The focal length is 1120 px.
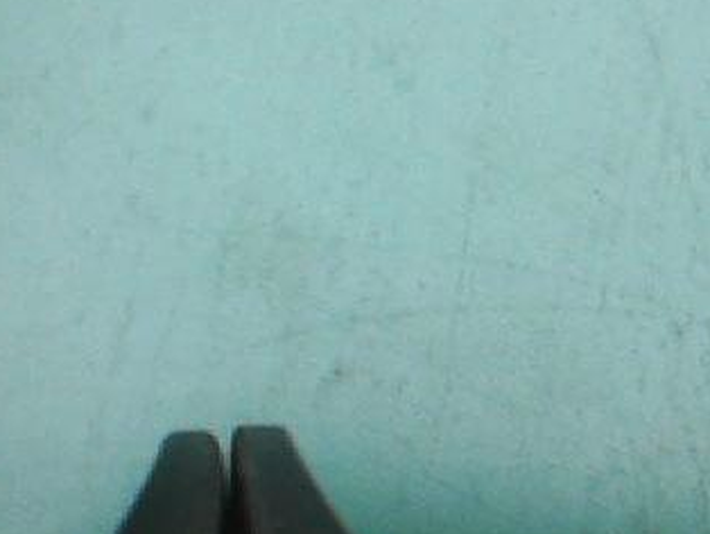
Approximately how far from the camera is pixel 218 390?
260 millimetres

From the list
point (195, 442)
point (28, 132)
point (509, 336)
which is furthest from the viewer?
point (509, 336)

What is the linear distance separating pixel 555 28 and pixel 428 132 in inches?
2.20

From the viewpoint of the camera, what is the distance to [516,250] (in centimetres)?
31.0

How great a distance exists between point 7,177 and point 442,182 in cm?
11.6

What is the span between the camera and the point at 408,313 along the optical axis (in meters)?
0.290

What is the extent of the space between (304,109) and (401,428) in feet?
0.275

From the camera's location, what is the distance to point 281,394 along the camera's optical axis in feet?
0.883

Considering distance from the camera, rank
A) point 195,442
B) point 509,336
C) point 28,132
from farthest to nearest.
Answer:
point 509,336 → point 28,132 → point 195,442

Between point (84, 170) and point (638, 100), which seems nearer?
point (84, 170)

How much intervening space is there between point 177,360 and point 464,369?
0.265 feet

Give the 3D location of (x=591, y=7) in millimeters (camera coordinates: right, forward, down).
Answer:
(68, 333, -75)

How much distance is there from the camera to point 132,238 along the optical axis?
25.2 centimetres

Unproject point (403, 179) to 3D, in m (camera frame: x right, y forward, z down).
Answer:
(0.012, 0.293, -0.023)

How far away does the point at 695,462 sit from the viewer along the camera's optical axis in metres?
0.337

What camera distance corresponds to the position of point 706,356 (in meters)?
0.343

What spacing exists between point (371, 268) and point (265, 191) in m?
0.035

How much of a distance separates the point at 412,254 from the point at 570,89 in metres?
0.074

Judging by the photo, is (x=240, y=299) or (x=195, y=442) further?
(x=240, y=299)

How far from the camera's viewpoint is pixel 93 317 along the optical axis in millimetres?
246

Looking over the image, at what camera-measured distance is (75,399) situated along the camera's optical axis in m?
0.242

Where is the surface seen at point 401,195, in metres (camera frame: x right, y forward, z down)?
(0.012, 0.292, -0.019)

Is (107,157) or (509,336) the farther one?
(509,336)
